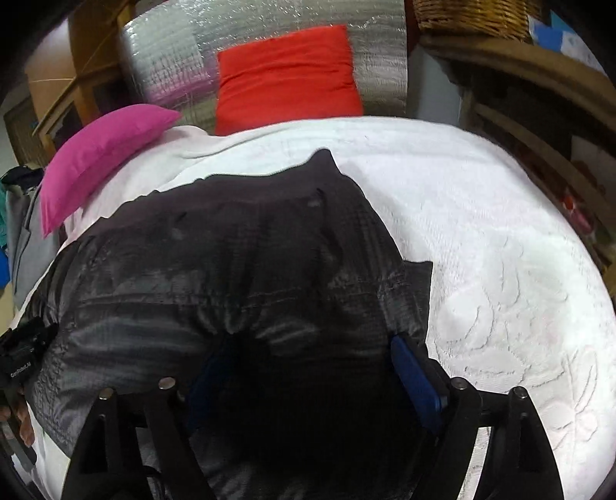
### Find the bed and give the pixel. (Use N/A if it's out of view.)
(500, 230)

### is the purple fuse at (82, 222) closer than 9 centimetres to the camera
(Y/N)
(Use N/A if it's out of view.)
N/A

### What's the depth to the spot at pixel (242, 193), in cm? No need to be exact. Write numbers in words.
Twenty-one centimetres.

### Who's farther from the camera here, the spot at pixel (258, 283) or the spot at pixel (267, 190)?
The spot at pixel (267, 190).

